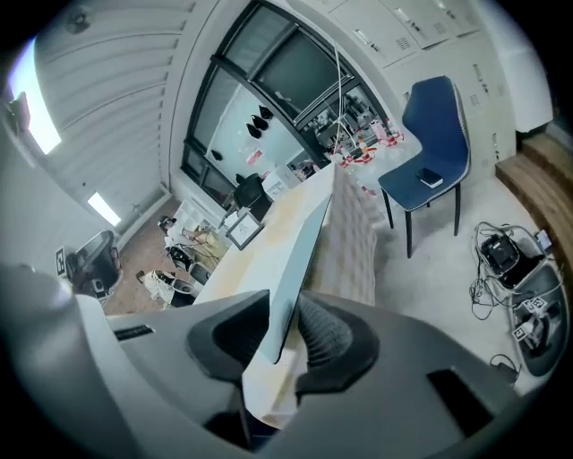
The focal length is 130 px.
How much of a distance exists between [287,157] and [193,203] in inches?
108.72

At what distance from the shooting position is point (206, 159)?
2.384m

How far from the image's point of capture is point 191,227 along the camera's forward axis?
10.701ft

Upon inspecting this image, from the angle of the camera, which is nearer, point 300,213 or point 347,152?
point 300,213

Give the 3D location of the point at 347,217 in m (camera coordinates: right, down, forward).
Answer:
(0.194, -0.025, 0.394)

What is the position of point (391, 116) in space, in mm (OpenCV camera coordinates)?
(931, -945, 798)

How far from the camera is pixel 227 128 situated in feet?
5.865

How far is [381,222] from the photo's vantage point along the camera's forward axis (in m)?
0.990

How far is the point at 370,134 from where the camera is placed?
1.377 m

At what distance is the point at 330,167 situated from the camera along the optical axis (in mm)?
493

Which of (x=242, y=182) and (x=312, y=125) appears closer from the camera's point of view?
(x=242, y=182)

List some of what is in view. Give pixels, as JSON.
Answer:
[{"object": "cover", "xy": [304, 251]}]

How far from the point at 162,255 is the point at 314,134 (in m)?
4.551

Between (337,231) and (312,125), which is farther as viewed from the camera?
(312,125)

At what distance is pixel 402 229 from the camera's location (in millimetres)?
821

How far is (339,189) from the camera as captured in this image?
0.410 metres

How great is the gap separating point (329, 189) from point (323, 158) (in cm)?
152.4

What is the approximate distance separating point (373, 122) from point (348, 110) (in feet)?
1.608
